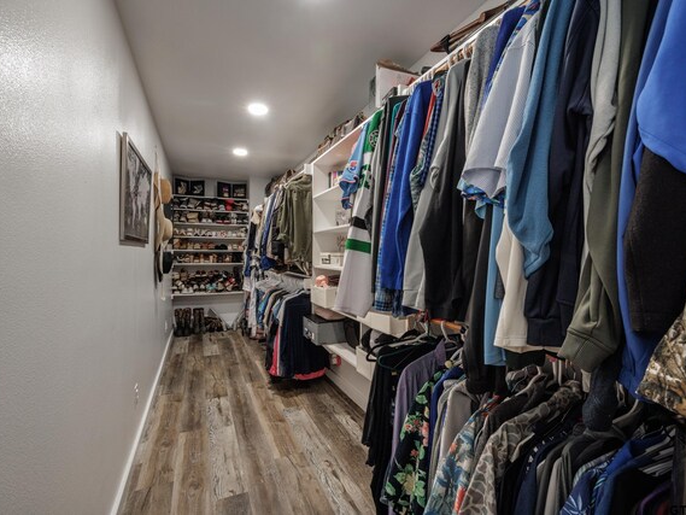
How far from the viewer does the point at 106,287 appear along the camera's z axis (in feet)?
4.46

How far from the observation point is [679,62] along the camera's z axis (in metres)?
0.43

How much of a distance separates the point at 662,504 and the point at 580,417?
0.31 metres

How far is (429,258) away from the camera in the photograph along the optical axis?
2.70 ft

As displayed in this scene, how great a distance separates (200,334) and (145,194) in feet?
10.2

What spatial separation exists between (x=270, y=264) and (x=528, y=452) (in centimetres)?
297

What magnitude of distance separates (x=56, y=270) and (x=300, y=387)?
232 cm

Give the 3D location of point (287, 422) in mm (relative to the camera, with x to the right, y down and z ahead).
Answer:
(-399, 1180, 2269)

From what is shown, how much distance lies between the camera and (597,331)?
19.6 inches

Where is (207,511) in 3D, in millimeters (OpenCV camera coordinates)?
(-637, 1196, 1482)

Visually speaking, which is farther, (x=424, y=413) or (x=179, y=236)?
(x=179, y=236)

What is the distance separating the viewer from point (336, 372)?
9.40 ft

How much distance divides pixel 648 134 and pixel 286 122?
3.01 metres

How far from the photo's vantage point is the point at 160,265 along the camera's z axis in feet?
9.86

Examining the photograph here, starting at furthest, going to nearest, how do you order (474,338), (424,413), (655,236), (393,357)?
(393,357)
(424,413)
(474,338)
(655,236)

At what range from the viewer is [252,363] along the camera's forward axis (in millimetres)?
3505

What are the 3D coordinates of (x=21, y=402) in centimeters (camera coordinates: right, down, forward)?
(-73, 33, 70)

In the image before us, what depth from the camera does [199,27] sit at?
176cm

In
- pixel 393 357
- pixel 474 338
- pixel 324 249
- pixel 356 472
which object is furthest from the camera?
pixel 324 249

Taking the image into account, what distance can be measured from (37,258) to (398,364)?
1.20 meters

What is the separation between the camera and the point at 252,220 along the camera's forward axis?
13.9ft

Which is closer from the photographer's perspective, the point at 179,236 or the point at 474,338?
the point at 474,338

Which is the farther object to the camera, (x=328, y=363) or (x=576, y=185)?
(x=328, y=363)
